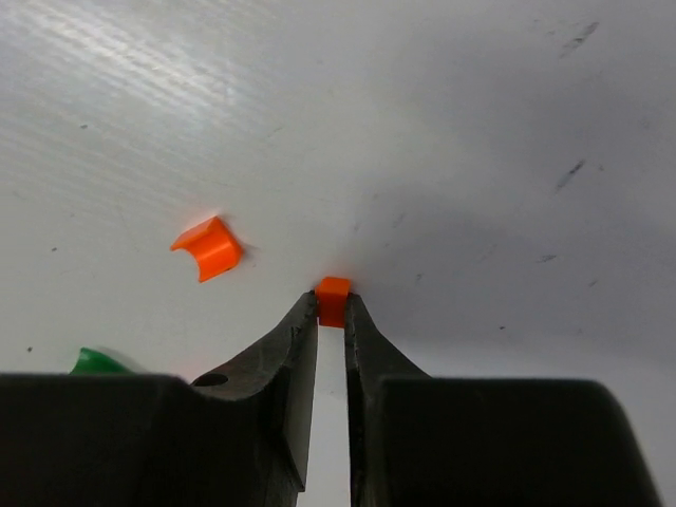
### Looking at this photo, would you say the green lego near (x=95, y=362) is nearer to the camera than the curved orange lego near (x=208, y=248)?
no

### Looking at this photo, would you say point (x=561, y=287) is nearer to the camera than point (x=492, y=66)?
no

### Looking at this photo, would you say point (x=427, y=111) is nearer to the camera than the tiny orange lego near (x=334, y=294)?
yes

### Looking at this photo, would you say point (x=457, y=41) is nearer to the camera than point (x=92, y=325)?
yes

### Looking at this photo, would you say point (x=583, y=166) is nearer to the camera than point (x=375, y=279)?
yes

### Tell me how far it is between the tiny orange lego near (x=334, y=294) and the curved orange lego near (x=208, y=248).
4.4cm

